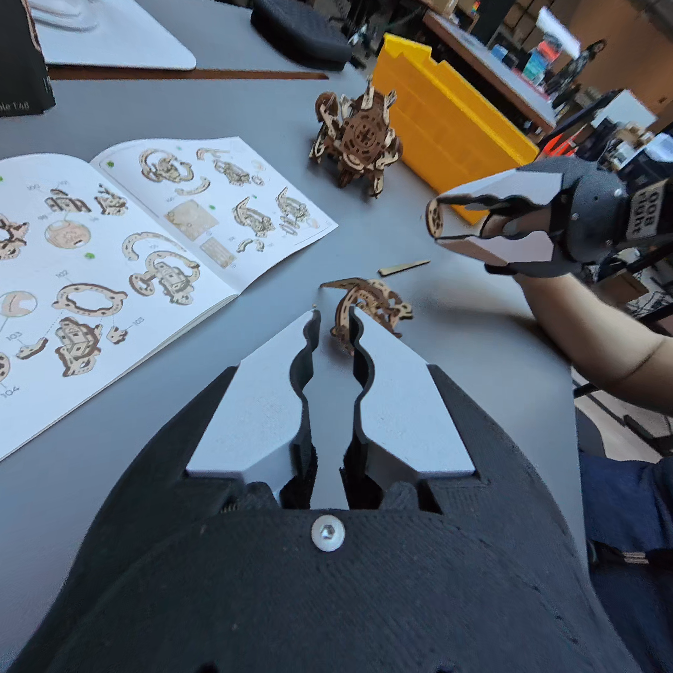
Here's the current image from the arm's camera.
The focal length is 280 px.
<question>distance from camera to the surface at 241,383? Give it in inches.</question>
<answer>3.5 inches</answer>
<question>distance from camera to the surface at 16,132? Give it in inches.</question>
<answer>7.5 inches</answer>
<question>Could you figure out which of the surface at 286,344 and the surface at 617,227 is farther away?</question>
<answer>The surface at 617,227</answer>
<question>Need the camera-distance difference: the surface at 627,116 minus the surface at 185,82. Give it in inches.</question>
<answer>156.3 inches</answer>
